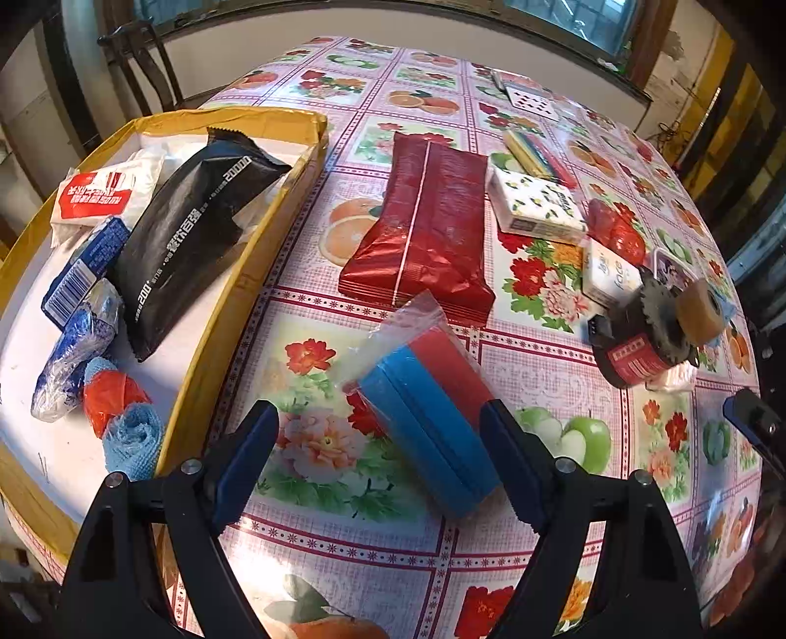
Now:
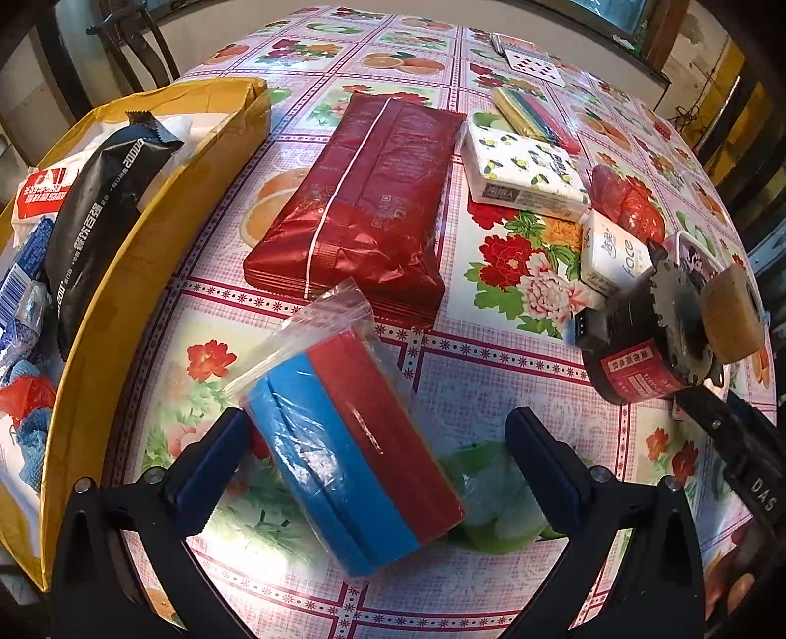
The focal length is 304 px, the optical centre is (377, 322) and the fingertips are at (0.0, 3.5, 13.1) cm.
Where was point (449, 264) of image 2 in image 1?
[490, 279]
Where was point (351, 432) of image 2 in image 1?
[452, 403]
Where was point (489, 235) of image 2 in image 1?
[515, 258]
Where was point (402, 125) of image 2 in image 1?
[445, 168]
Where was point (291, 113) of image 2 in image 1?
[338, 146]
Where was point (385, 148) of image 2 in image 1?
[439, 187]
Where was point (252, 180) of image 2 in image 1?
[319, 205]
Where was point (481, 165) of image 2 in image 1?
[510, 203]
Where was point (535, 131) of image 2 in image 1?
[542, 170]
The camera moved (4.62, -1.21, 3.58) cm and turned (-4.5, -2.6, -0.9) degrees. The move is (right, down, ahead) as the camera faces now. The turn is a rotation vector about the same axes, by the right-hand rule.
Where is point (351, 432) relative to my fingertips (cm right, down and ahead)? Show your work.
Match in image 1: (452, 403)
Lens distortion: small
With the camera's turn undone = (452, 403) rotated by (4.5, 2.6, 0.9) degrees = (464, 380)
Parallax in x = 464 - 351 = 113 px
Pixels from centre = 464 - 377 = 87 px
Depth = (focal length * move right - pixels from centre * move ahead) / parallax = (304 * 4.62 - 87 * 3.58) / 113 = (1404.48 - 311.46) / 113 = 1093.02 / 113 = 9.7 cm
Right of the camera: about -0.9 cm
Down from the camera: about 3.7 cm
Offset = (right, down, depth) - fingertips = (-0.9, 3.7, 9.7) - (0.0, 3.5, 13.1) = (-0.9, 0.2, -3.4) cm
Between the fingers? maybe
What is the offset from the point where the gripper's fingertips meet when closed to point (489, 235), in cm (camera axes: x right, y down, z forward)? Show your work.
Match in image 1: (515, 258)
Lens distortion: too large to triangulate
Estimated depth: about 14.8 cm
Right of the camera: about 5.9 cm
Down from the camera: about -4.6 cm
Offset = (right, down, depth) - fingertips = (5.9, -4.6, 14.8) - (0.0, 3.5, 13.1) = (5.9, -8.1, 1.7) cm
Between the fingers? no
